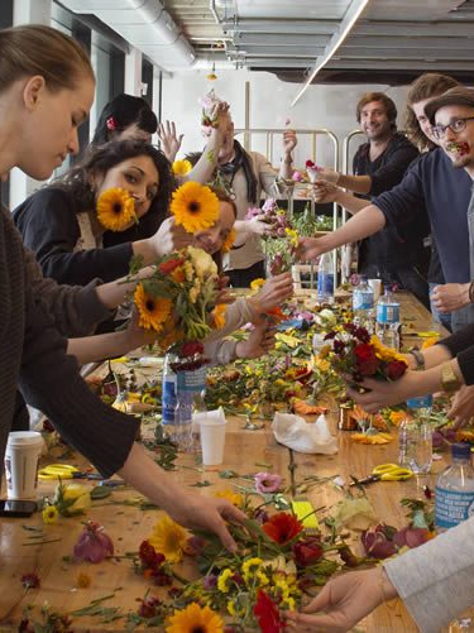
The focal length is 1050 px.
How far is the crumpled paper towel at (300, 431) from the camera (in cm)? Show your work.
Edge pixels: (272, 434), (335, 438)
Actual span across the view: about 17.2 cm
Span in the image = sqrt((335 - 272)^2 + (438 - 434)^2) = 63 px
Depth = focal length * actual span / span in the image = 1050 * 17.2 / 63 = 286.7 cm
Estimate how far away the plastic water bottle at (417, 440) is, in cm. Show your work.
Edge pixels: (416, 397), (416, 475)
Actual span across the view: about 20.1 cm
Span in the image = 475 - 397 = 78 px
Depth = focal length * actual span / span in the image = 1050 * 20.1 / 78 = 270.6 cm
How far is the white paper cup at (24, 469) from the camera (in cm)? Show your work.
Edge pixels: (27, 430), (17, 500)
Actual span across the view: about 15.9 cm
Span in the image = sqrt((27 - 17)^2 + (500 - 430)^2) = 71 px
Depth = focal length * actual span / span in the image = 1050 * 15.9 / 71 = 235.1 cm
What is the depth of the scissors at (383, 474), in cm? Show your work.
Edge pixels: (353, 478), (412, 472)
Actual span across the view: about 14.5 cm
Span in the image = sqrt((412 - 353)^2 + (478 - 472)^2) = 59 px
Depth = focal length * actual span / span in the image = 1050 * 14.5 / 59 = 258.1 cm
